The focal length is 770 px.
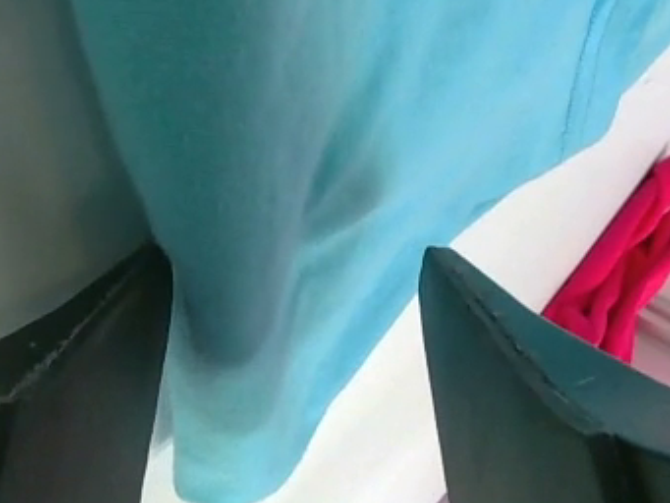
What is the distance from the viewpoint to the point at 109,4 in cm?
10.1

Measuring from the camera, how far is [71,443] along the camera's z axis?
9.5 centimetres

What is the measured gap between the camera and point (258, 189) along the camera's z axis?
0.133 metres

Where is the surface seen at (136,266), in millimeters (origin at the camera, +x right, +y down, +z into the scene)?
(-34, 3, 129)

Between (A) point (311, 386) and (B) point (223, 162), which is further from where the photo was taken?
(A) point (311, 386)

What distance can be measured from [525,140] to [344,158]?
4.08 inches

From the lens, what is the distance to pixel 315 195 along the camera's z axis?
16.8cm

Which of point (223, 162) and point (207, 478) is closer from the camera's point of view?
point (223, 162)

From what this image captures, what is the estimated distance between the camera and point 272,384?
6.89 inches

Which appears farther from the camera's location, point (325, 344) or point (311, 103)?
point (325, 344)

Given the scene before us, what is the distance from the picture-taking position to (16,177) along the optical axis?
0.112 meters

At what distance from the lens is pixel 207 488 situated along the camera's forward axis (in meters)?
0.190

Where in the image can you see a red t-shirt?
(631,262)

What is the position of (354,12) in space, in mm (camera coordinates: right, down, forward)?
(4, -44, 143)

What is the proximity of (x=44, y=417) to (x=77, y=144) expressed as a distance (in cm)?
5.0

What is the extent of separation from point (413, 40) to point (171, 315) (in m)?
0.079

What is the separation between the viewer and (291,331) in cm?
17.9

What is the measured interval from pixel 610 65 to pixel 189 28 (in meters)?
0.197
